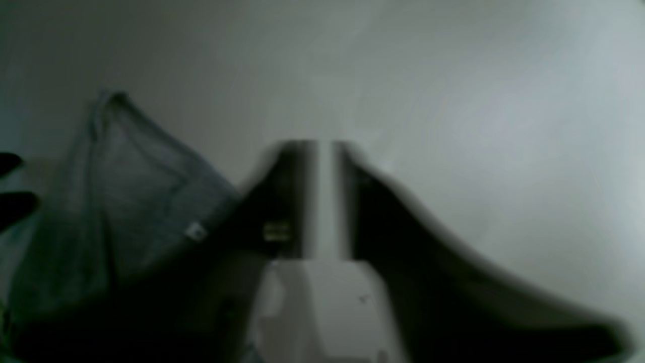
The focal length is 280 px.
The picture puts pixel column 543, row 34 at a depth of 18.9 centimetres.
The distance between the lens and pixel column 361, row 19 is 21.6 centimetres.
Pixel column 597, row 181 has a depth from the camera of 17.5 centimetres.
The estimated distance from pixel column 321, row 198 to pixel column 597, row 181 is 18.1 centimetres.
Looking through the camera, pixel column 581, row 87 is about 18.2 centimetres away.
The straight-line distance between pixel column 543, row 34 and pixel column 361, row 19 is 12.8 centimetres.
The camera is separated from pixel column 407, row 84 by 20.4 centimetres.
